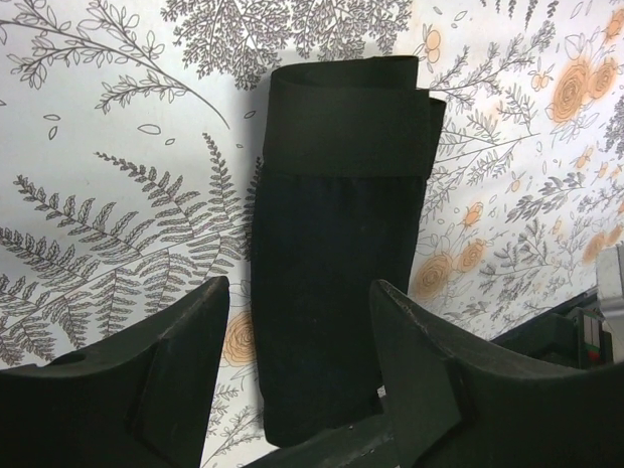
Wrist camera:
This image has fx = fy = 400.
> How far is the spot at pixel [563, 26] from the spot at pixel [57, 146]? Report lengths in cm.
about 30.5 cm
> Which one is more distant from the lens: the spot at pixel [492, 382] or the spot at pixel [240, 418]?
the spot at pixel [240, 418]
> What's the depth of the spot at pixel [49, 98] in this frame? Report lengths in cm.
about 13.7 cm
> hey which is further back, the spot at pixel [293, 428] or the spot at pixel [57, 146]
the spot at pixel [293, 428]
